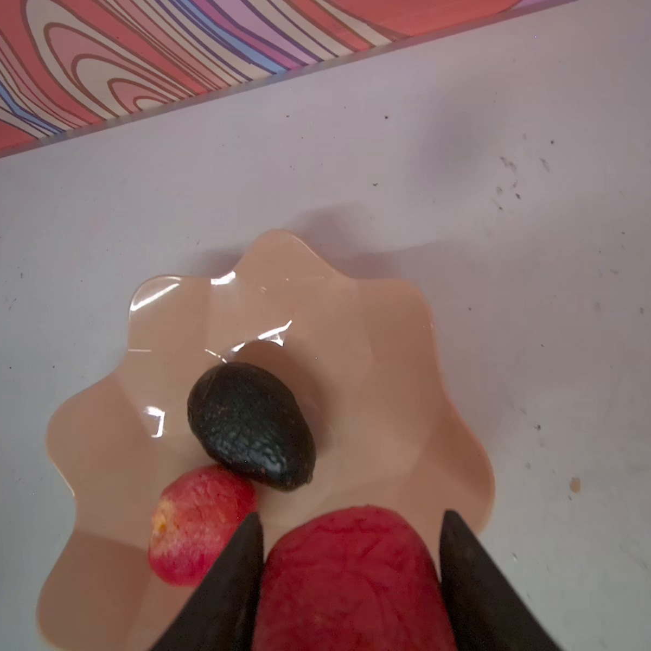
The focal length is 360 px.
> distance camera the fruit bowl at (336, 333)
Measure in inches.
9.7
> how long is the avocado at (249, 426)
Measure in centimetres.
8.7
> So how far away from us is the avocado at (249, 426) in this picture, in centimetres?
21.0
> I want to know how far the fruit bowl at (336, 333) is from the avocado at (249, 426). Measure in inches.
3.1
